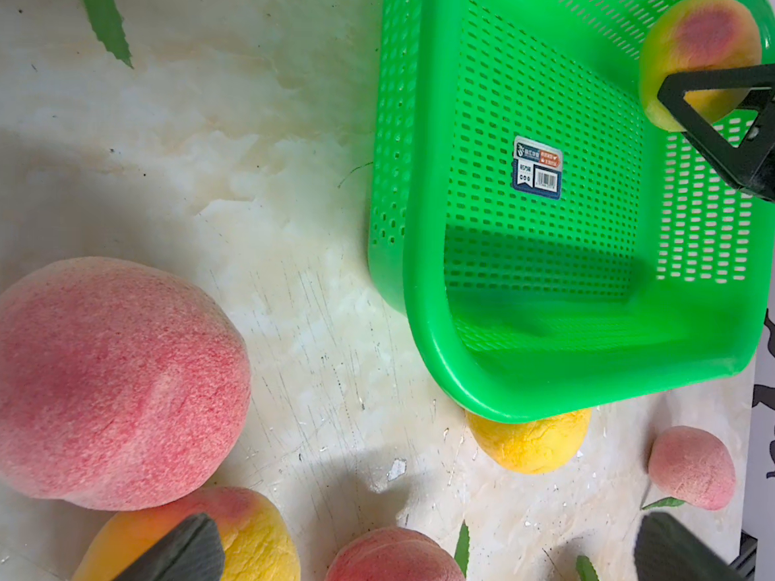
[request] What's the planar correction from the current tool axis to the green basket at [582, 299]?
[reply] Move 13.2 cm right and 8.0 cm down.
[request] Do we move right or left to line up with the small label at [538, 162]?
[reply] Going by the photo, right.
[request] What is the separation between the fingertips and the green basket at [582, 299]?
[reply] It measures 30.1 cm.
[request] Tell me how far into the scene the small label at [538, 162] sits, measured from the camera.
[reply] Estimated at 31.5 cm.
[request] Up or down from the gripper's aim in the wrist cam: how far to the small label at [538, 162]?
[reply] Looks like 2.4 cm up.
